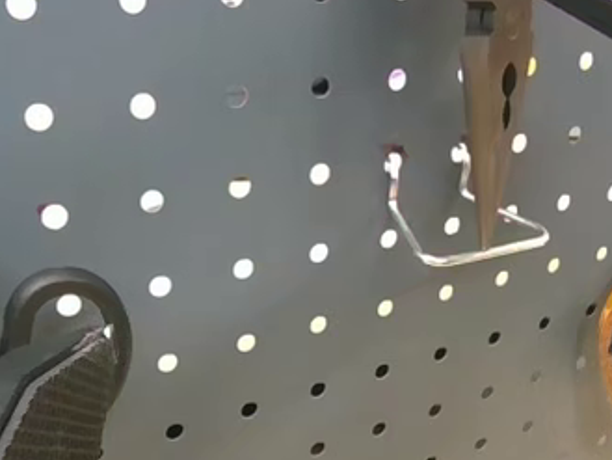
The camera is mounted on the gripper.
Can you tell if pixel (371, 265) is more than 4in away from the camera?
Yes.
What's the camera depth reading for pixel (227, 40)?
6.9in.
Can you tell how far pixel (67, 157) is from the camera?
6.6in.
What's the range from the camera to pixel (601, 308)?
10.6in.
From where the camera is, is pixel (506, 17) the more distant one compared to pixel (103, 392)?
Yes.
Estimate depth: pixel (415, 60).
7.9in.
